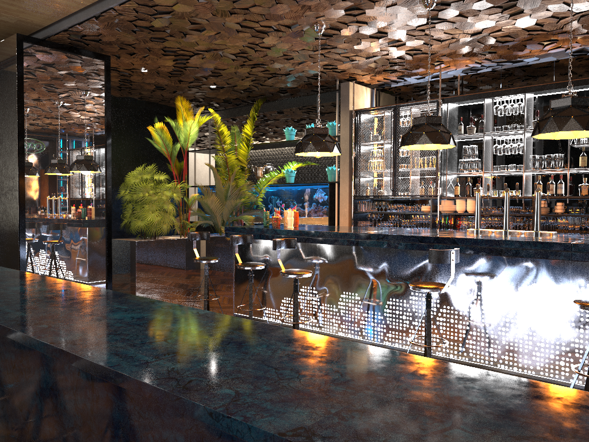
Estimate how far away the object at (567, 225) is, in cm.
685.3
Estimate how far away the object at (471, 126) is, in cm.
773.2
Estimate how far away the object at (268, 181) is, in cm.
1049.9
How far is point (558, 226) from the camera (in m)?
6.788
